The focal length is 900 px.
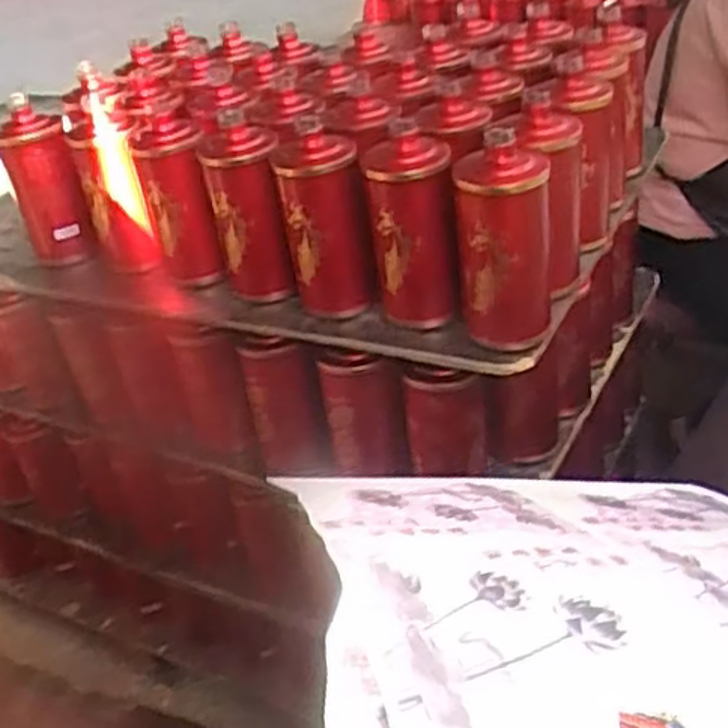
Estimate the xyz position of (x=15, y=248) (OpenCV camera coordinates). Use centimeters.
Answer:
(-48.8, -16.2, 127.1)

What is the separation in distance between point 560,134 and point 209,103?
44.7 centimetres

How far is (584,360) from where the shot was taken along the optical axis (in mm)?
1126

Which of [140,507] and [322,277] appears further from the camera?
[140,507]

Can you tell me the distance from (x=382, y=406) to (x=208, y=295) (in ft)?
0.895

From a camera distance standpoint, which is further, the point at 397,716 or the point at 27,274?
the point at 27,274

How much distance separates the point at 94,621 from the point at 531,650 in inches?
59.23

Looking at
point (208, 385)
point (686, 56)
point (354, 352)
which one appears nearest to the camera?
point (354, 352)

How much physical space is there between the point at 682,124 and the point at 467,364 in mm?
729

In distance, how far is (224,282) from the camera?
108.5 centimetres

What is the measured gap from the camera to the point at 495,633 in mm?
302

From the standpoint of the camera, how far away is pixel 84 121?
43.31 inches

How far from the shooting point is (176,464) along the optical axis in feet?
4.203

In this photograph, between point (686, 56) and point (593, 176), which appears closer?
point (593, 176)

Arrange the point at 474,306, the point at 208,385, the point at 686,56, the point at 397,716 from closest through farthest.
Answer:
the point at 397,716 < the point at 474,306 < the point at 208,385 < the point at 686,56

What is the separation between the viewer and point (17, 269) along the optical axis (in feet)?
4.134

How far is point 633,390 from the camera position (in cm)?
145.4

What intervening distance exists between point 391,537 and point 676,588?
10.8 cm

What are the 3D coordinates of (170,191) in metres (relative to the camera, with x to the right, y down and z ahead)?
(-0.225, -0.200, 1.050)

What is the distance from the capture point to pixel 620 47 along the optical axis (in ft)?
3.370

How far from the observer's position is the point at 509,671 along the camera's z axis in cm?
29.1

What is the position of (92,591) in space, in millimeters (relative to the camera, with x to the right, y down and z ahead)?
(-488, 409, 1635)

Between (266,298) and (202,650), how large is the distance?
0.738 metres
